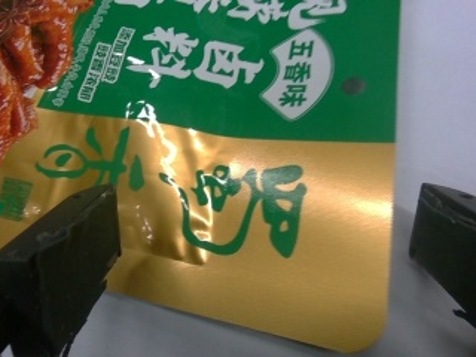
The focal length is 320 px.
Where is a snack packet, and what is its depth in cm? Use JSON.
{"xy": [235, 149], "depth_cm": 11.0}
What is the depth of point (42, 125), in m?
0.125
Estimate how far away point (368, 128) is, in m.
0.101
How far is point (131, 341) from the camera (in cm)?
9.8
